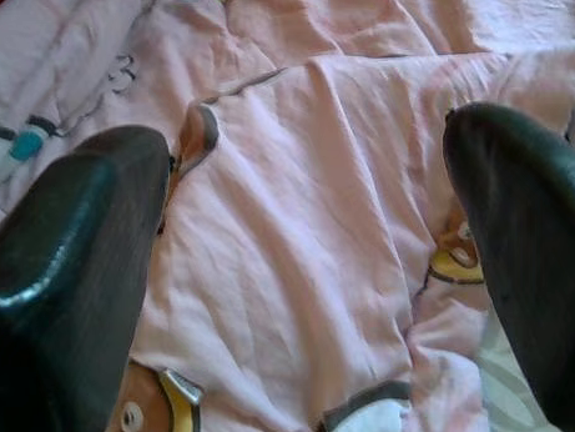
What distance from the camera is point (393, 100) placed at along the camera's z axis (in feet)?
1.048

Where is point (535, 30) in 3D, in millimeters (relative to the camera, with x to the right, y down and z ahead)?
(222, -166, 427)

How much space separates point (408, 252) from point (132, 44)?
348mm

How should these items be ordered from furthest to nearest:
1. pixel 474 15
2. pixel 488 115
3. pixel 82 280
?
pixel 474 15 > pixel 488 115 > pixel 82 280

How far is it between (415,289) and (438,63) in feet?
0.495

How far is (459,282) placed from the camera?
1.014 ft

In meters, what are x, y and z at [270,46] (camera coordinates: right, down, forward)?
(-0.017, -0.159, 0.460)

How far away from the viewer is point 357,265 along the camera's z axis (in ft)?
0.954

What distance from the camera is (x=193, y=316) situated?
0.829 feet

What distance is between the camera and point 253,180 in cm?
28.9

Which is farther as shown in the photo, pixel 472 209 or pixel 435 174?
pixel 435 174

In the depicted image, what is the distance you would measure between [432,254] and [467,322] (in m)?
0.046

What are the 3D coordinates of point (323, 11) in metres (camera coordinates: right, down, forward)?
(0.034, -0.197, 0.469)

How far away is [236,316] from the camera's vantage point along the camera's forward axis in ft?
0.859

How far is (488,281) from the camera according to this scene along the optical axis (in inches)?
3.49

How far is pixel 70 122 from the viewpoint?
17.29 inches

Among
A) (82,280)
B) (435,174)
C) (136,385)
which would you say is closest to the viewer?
(82,280)

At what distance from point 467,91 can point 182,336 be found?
226 millimetres

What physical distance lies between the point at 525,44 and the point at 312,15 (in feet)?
0.637

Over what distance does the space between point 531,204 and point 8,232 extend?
69 millimetres

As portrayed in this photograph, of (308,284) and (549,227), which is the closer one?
(549,227)

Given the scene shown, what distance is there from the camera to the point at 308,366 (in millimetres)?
273

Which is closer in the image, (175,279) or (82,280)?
(82,280)
